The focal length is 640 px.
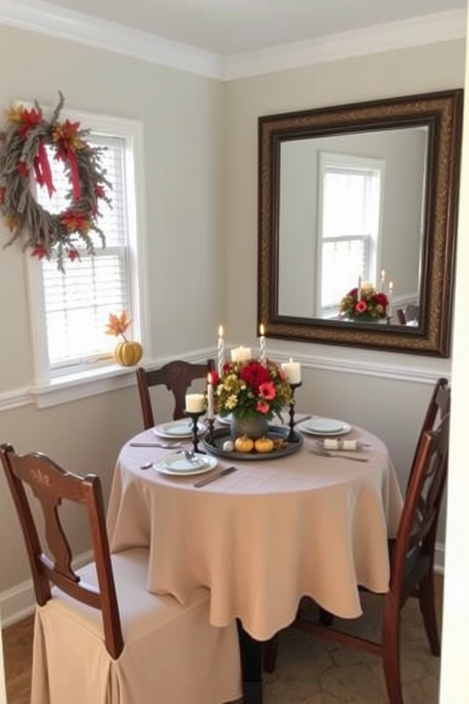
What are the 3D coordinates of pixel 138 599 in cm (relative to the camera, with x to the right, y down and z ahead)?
(-30, 79, 202)

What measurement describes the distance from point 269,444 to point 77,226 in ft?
4.25

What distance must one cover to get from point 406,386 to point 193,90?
1.97 metres

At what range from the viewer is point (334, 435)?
2623mm

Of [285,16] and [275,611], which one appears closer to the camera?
[275,611]

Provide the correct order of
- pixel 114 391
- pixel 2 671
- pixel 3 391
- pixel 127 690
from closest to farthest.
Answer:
1. pixel 2 671
2. pixel 127 690
3. pixel 3 391
4. pixel 114 391

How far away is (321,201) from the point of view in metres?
3.49

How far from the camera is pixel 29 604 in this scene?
2.90 meters

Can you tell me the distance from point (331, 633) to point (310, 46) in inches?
109

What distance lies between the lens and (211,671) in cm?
212

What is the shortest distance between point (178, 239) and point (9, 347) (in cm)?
120

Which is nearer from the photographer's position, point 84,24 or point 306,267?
point 84,24

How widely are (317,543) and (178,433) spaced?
0.81 m

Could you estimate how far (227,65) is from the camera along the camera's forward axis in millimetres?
3604

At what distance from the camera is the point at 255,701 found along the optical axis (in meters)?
2.23

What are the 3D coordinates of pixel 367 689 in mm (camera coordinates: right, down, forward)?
(494, 1256, 2369)

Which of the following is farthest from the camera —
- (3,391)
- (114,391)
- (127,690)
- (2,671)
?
(114,391)

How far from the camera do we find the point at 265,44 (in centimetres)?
333

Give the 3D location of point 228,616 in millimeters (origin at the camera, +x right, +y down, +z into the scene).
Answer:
(-19, 845, 2037)

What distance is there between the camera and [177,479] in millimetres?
2182

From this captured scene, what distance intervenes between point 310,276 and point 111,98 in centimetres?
139

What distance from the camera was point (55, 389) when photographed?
289 cm

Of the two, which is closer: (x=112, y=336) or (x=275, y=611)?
(x=275, y=611)
